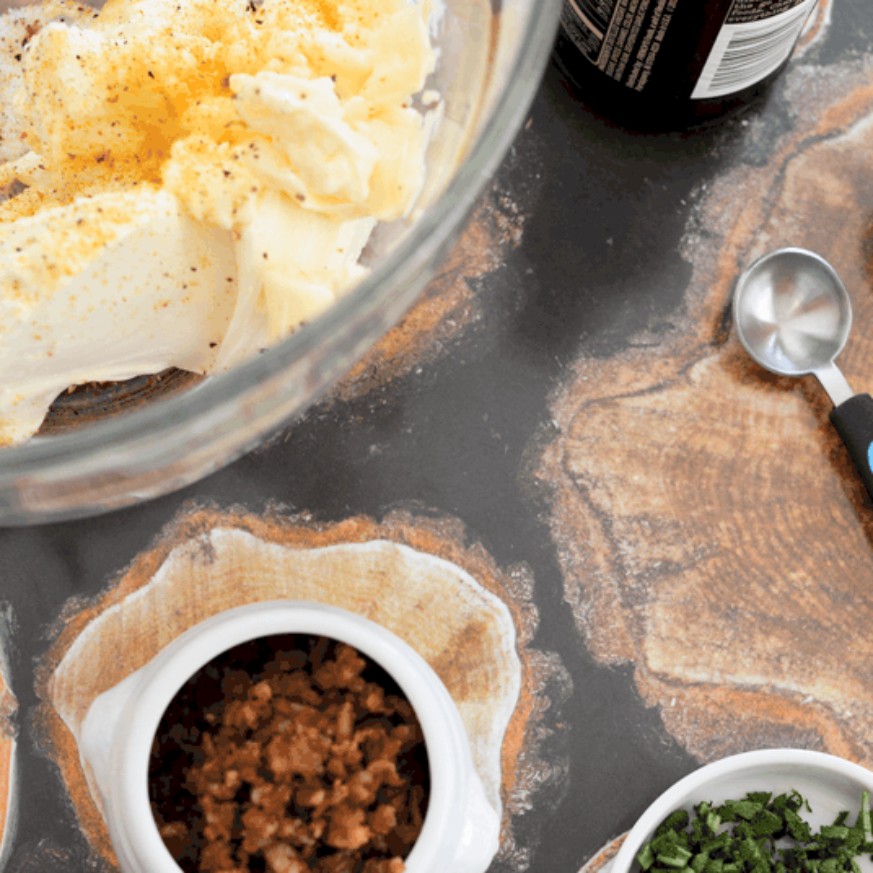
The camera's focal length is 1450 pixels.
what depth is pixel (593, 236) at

0.285 m

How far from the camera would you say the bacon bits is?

0.258 m

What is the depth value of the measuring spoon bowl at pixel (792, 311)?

0.284 m

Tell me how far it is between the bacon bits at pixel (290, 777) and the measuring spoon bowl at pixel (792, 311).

0.131 m

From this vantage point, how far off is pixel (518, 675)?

0.279 m

